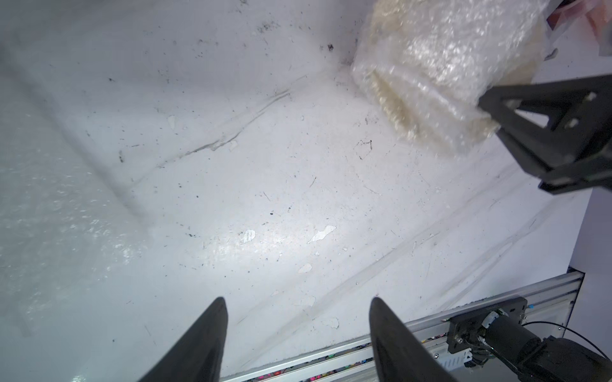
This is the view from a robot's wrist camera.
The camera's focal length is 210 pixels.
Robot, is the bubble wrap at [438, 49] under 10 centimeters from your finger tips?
Nope
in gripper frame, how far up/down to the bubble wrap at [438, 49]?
Up 10.2 centimeters
